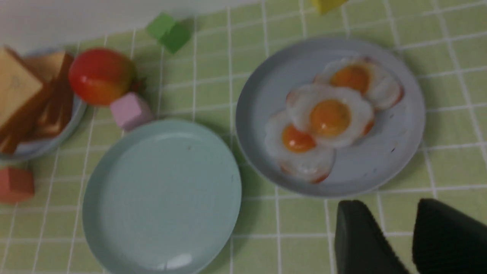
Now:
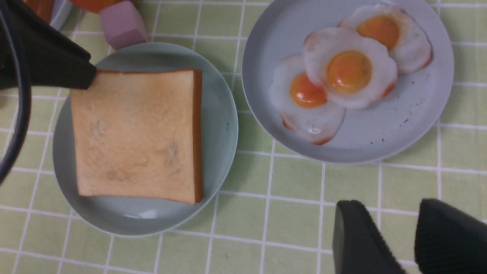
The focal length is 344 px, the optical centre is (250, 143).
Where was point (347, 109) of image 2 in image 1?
[337, 149]
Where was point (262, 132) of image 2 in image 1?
[264, 180]
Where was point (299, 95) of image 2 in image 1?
[291, 142]
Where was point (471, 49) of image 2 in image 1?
[437, 79]
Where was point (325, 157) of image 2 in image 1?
[324, 193]
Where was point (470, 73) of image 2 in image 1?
[440, 99]
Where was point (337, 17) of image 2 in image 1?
[313, 72]
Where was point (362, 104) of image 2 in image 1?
[348, 142]
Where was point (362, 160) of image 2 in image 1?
[358, 191]
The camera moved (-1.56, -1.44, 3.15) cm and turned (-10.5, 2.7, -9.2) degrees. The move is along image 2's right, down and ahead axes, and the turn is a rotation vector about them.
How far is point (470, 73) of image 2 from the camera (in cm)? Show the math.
Same point in image 1: (440, 99)
Lens distortion: small
With the camera's turn undone = (440, 99) rotated by (10.5, -2.7, 9.2) degrees = (435, 65)
Disparity in x = 435 − 470 = -35 px
Pixels from centre = 435 − 250 = 185 px
Depth = (focal length × move right − pixels from centre × move ahead) ÷ disparity = (344 × (-1.56) − 185 × 3.15) ÷ (-35) = (-536.64 − 582.75) ÷ (-35) = -1119.39 ÷ (-35) = 32.0 cm
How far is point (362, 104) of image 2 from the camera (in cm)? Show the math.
Same point in image 1: (348, 142)
Lens distortion: small
With the camera's turn undone = (348, 142) rotated by (10.5, -2.7, 9.2) degrees = (336, 93)
Disparity in x = 336 − 362 = -26 px
Pixels from centre = 336 − 250 = 86 px
Depth = (focal length × move right − pixels from centre × move ahead) ÷ disparity = (344 × (-1.56) − 86 × 3.15) ÷ (-26) = (-536.64 − 270.9) ÷ (-26) = -807.54 ÷ (-26) = 31.1 cm
